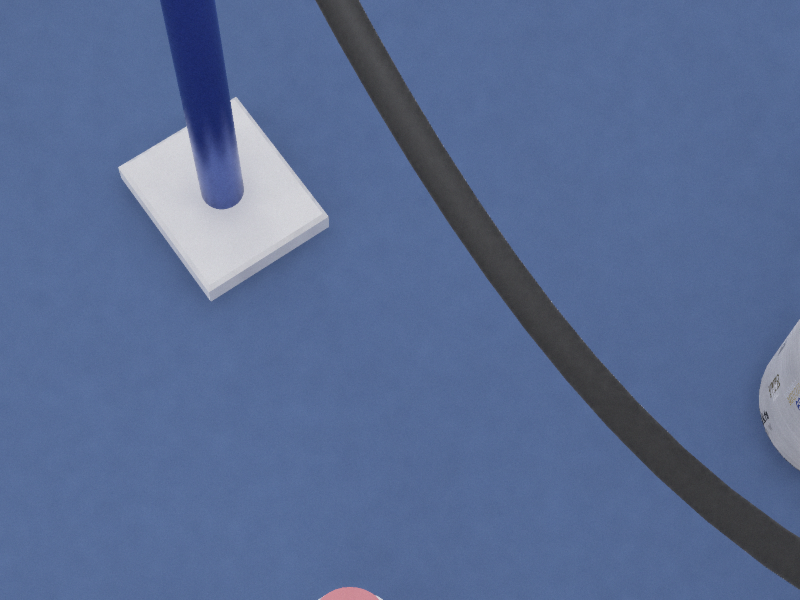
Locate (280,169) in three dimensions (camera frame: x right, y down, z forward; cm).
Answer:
(-5.6, -6.1, 72.6)

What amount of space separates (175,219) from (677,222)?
0.774 ft

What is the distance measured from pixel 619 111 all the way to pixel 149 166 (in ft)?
0.750

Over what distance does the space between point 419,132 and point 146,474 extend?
303 mm

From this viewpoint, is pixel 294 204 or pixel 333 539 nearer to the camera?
pixel 333 539

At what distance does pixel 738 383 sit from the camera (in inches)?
27.83

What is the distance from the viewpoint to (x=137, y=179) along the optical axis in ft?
2.370

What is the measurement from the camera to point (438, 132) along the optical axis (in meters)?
0.752

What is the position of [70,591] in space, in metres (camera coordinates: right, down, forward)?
(-0.141, 0.124, 0.664)

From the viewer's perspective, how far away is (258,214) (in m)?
0.717

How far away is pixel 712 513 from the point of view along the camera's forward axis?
1.286ft

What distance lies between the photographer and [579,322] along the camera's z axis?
716 millimetres

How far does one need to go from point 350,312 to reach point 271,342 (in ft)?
0.128

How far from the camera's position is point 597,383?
0.421 meters

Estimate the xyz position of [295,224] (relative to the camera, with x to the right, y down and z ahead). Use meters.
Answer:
(-0.048, -0.035, 0.715)

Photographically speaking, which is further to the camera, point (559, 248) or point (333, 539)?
point (559, 248)

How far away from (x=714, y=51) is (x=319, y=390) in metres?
0.264

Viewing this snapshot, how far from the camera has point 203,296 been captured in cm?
71.7

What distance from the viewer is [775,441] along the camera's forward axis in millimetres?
687

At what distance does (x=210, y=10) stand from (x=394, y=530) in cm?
24.1
